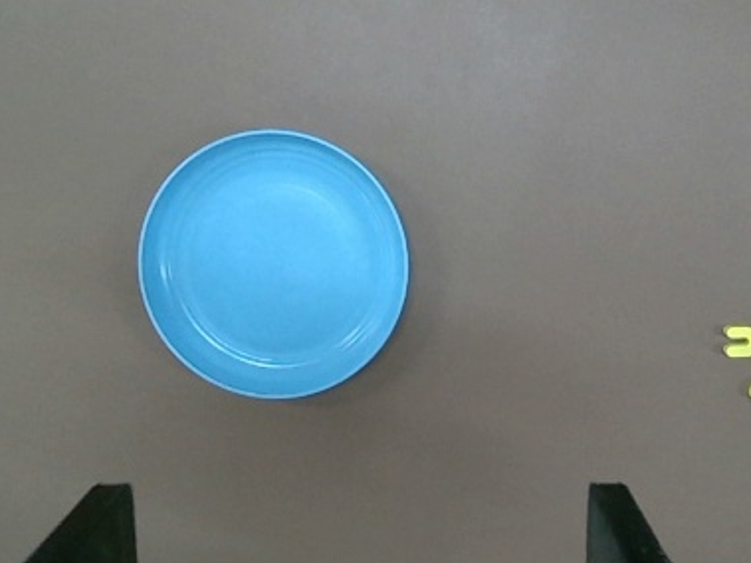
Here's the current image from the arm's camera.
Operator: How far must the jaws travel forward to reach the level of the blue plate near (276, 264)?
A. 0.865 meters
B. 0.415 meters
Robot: B
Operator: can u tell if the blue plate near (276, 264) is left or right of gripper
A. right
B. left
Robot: B
